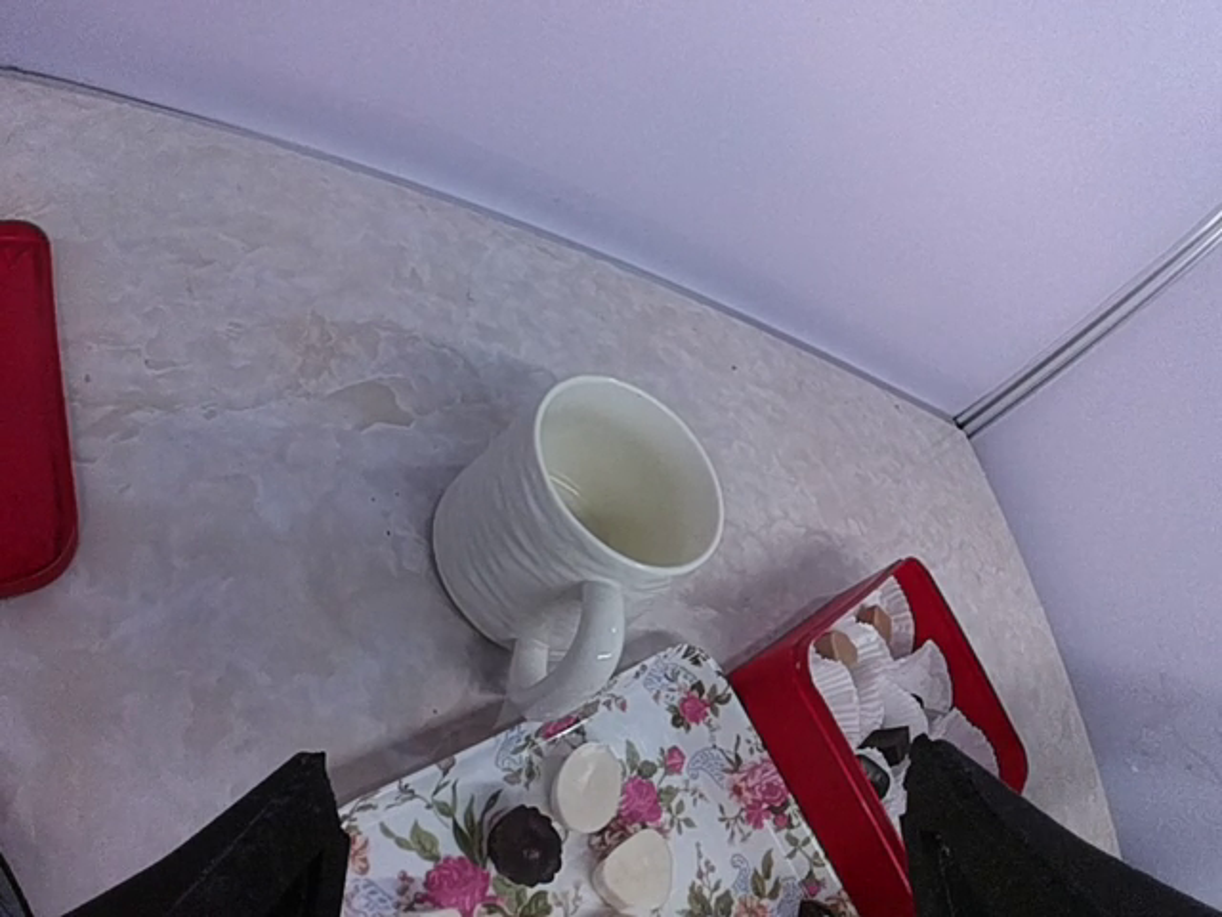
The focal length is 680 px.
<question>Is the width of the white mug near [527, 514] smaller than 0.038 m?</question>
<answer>No.</answer>
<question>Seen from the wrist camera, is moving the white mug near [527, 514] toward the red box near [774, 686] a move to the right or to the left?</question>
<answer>Right.</answer>
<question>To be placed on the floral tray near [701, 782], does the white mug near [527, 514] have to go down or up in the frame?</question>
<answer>Down.</answer>
